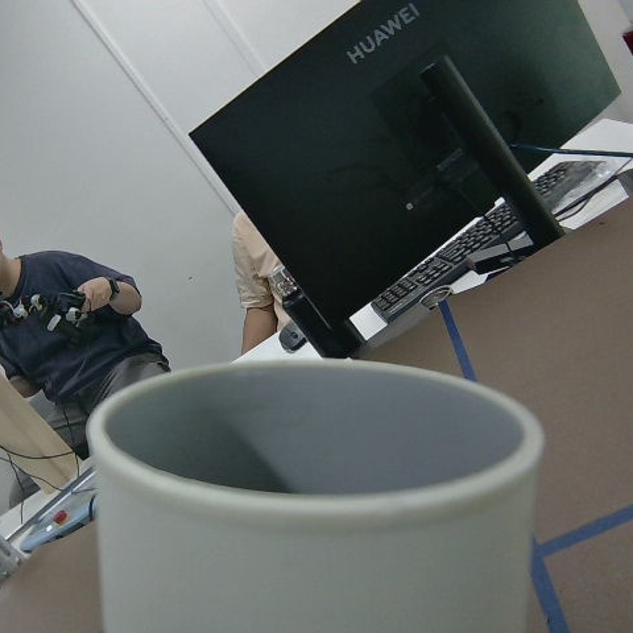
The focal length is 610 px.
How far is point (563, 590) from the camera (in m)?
0.326
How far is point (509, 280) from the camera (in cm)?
66.9
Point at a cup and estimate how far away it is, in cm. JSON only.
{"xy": [282, 458], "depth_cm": 15.9}
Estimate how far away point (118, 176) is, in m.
2.694
